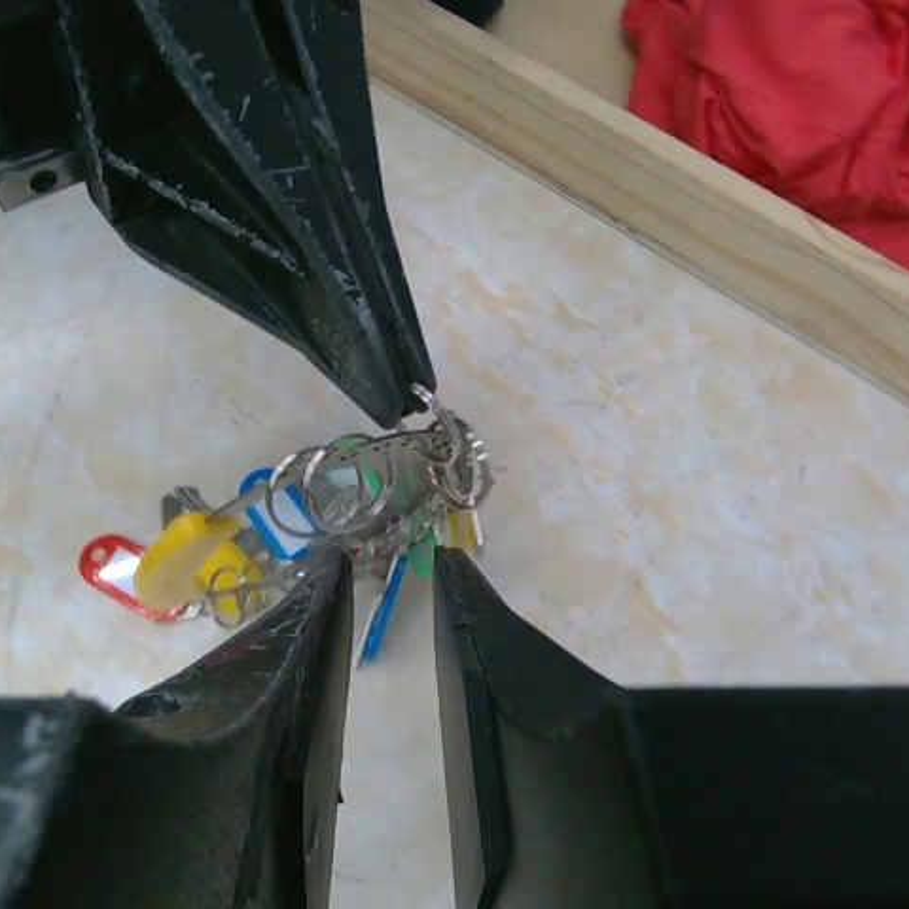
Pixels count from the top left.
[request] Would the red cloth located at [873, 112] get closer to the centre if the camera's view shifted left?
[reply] no
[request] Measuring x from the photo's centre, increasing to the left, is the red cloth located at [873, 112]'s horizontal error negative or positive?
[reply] negative
